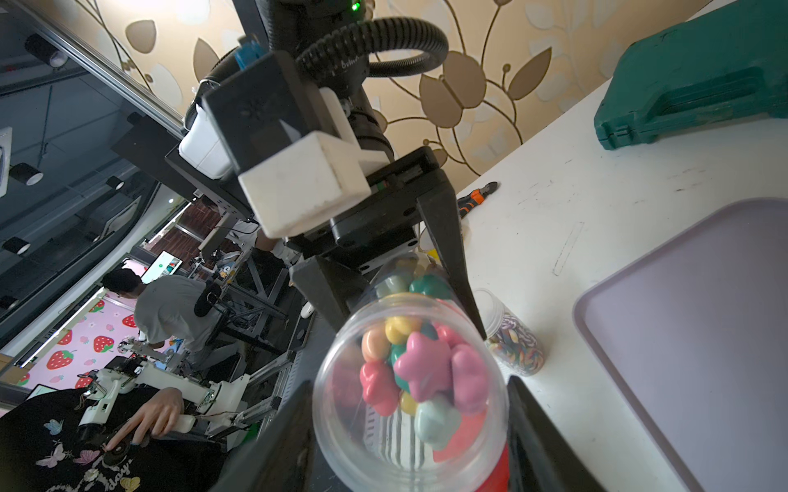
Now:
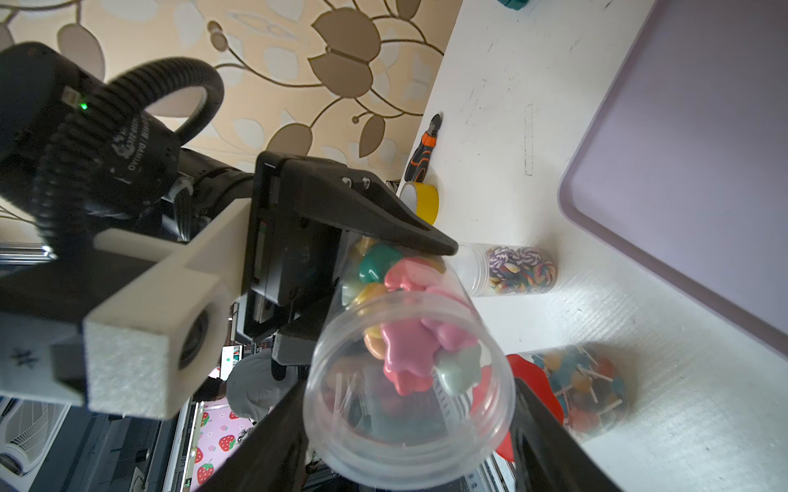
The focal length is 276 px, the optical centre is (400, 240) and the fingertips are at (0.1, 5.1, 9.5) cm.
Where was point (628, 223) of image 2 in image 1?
[625, 357]
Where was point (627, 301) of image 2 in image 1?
[594, 420]
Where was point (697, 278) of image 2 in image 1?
[667, 435]
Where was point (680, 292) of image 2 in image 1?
[649, 436]
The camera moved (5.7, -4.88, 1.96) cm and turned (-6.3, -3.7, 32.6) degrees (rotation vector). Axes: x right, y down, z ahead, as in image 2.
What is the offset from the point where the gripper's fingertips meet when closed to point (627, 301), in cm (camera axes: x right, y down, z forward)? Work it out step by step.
In image 1: (594, 420)
Lens distortion: small, but non-square pixels can throw off triangulation
Depth ≈ 25.1 cm
Right of the camera ≈ 20.6 cm
Down from the camera ≈ 5.2 cm
Offset = (right, down, depth) - fingertips = (20.6, 5.2, 25.1) - (0.1, 5.1, 9.5) = (20.5, 0.1, 15.6) cm
Would the fingertips close on that exact spot? no
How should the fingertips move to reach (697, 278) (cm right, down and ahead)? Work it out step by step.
In image 1: (667, 435)
Lens distortion: small, but non-square pixels can throw off triangulation
Depth ≈ 20.9 cm
Right of the camera ≈ 22.5 cm
Down from the camera ≈ 2.7 cm
Offset = (right, down, depth) - fingertips = (22.5, 2.7, 20.9) - (0.1, 5.1, 9.5) = (22.4, -2.4, 11.4) cm
Would the fingertips close on that exact spot? no
